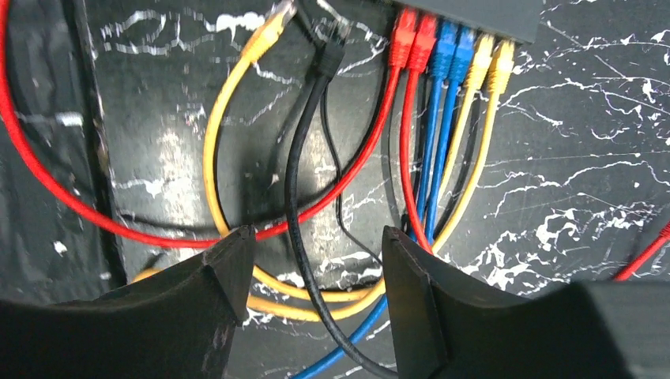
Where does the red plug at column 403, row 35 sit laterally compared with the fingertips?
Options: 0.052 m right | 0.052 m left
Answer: 0.052 m right
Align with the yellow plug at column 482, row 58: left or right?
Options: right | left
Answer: right
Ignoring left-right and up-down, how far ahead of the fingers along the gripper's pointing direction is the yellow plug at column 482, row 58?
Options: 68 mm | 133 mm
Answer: 133 mm
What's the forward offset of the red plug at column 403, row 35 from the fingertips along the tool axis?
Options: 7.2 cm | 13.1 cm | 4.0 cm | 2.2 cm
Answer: 13.1 cm
